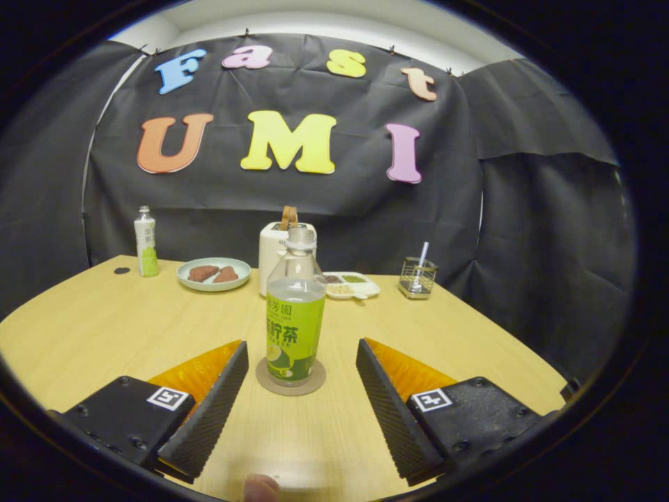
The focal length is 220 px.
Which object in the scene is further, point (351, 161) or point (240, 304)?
point (351, 161)

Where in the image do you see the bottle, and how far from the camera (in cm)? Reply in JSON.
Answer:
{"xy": [294, 313], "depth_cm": 20.0}

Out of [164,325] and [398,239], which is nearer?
[164,325]

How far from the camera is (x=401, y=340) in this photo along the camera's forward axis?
0.356 m

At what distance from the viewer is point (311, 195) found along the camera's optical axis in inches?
29.85

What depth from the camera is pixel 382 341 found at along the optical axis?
1.150 ft

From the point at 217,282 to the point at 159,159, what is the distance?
0.616 m

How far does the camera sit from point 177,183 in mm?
620

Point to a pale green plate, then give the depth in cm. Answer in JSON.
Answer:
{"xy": [213, 276], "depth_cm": 52.7}

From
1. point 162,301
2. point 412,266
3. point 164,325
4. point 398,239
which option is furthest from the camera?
point 398,239

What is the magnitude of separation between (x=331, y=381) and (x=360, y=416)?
0.074 metres

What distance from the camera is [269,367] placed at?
22.8 centimetres

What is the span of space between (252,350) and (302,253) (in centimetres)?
20.1

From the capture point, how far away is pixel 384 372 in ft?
0.330

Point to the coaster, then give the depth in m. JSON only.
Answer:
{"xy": [290, 389], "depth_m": 0.221}

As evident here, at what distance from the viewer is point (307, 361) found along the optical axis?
0.224m

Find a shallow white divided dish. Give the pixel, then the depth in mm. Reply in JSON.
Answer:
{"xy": [353, 284], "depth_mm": 563}

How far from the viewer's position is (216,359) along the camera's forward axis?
10.3cm

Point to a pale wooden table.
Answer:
[97, 335]

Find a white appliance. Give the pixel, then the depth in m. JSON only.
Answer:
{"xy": [274, 254], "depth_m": 0.433}

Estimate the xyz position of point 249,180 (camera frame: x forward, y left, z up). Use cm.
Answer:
(69.8, 28.7, 28.3)

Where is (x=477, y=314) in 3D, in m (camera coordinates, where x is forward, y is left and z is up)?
(0.452, -0.361, -0.175)

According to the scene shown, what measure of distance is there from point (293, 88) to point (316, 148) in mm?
344
